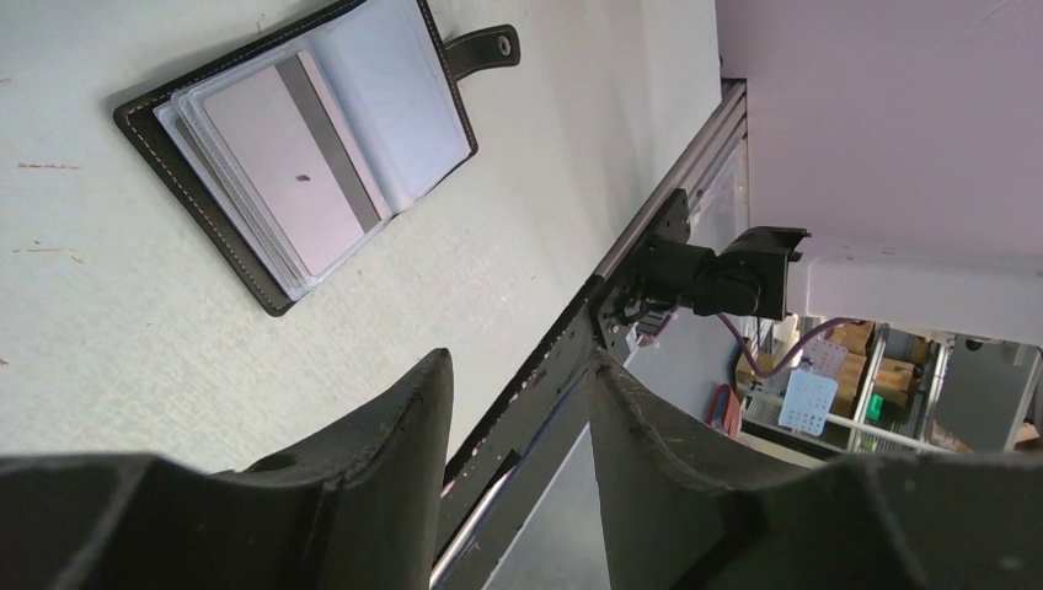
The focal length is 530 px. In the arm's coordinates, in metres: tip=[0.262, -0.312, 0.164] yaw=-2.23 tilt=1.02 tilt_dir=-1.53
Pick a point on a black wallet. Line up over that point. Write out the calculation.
Black wallet: pixel (487, 48)
Going straight down, the gripper lands at: (268, 277)
Gap right in the picture ≈ 0.132 m
Gap up in the picture ≈ 0.107 m
Picture right, in the arm's axes = (cos(yaw), sin(yaw)) = (cos(-2.23), sin(-2.23)) = (-0.612, -0.790)
Picture up, in the arm's axes = (-sin(yaw), cos(yaw)) = (0.790, -0.612)
Move = gap right × picture right + gap up × picture up = 0.132 × (-0.612, -0.790) + 0.107 × (0.790, -0.612) = (0.004, -0.170) m
Goal = tip + move = (0.262, -0.312) + (0.004, -0.170) = (0.266, -0.482) m
Length of the move = √(0.004² + (-0.170)²) = 0.170 m
Lined up before the move (within 0.02 m)? 0.170 ≥ 0.02, so no
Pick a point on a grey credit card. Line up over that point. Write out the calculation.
Grey credit card: pixel (277, 117)
Going straight down, the gripper lands at: (268, 277)
Gap right in the picture ≈ 0.012 m
Gap up in the picture ≈ 0.068 m
Picture right, in the arm's axes = (cos(yaw), sin(yaw)) = (cos(-2.23), sin(-2.23)) = (-0.612, -0.790)
Picture up, in the arm's axes = (-sin(yaw), cos(yaw)) = (0.790, -0.612)
Move = gap right × picture right + gap up × picture up = 0.012 × (-0.612, -0.790) + 0.068 × (0.790, -0.612) = (0.046, -0.051) m
Goal = tip + move = (0.262, -0.312) + (0.046, -0.051) = (0.308, -0.363) m
Length of the move = √(0.046² + (-0.051)²) = 0.069 m
Lined up before the move (within 0.02 m)? 0.069 ≥ 0.02, so no
